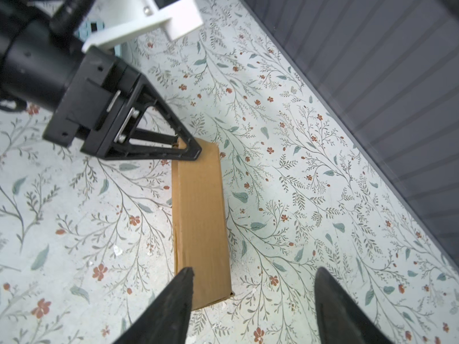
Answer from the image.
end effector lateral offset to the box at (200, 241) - 5 cm left
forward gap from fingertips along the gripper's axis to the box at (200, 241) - 7 cm
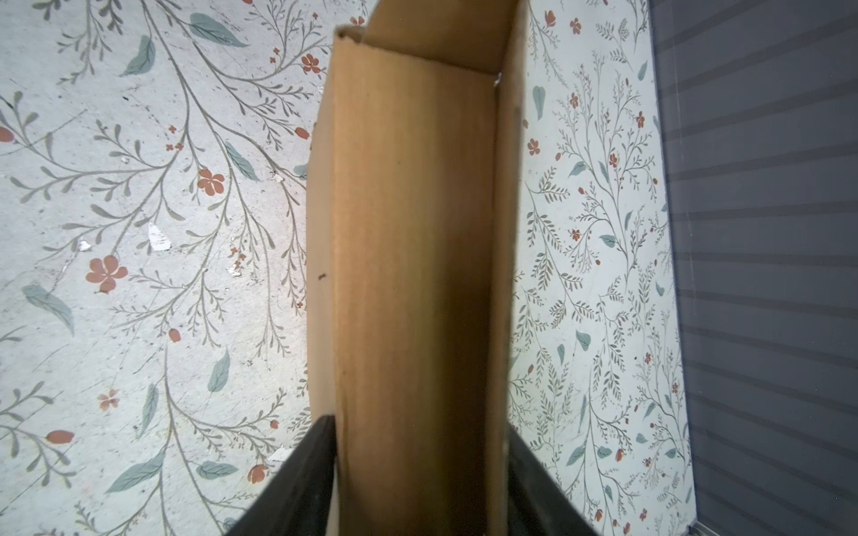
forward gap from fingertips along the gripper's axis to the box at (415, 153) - 2 cm
